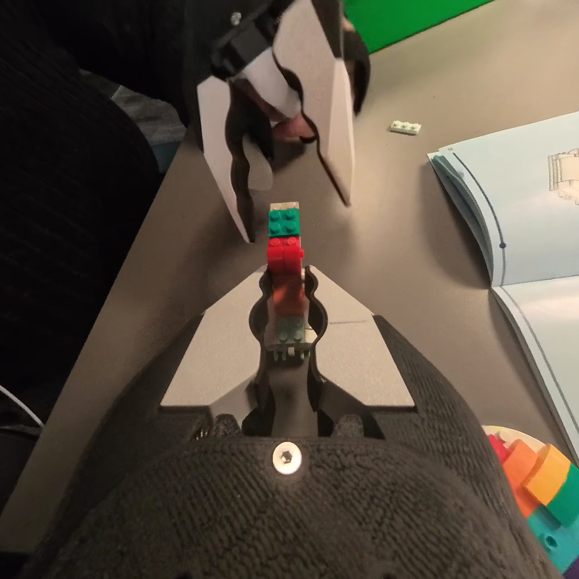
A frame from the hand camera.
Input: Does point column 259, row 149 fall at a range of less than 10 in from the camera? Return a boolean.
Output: True
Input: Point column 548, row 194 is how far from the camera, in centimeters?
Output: Approximately 14.2 cm
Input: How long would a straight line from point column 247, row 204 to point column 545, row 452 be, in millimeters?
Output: Approximately 195 mm
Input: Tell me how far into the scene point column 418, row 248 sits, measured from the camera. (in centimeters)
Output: Approximately 17.0 cm
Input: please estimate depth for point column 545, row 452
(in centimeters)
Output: Approximately 10.9 cm
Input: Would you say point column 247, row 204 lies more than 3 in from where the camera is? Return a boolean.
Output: True
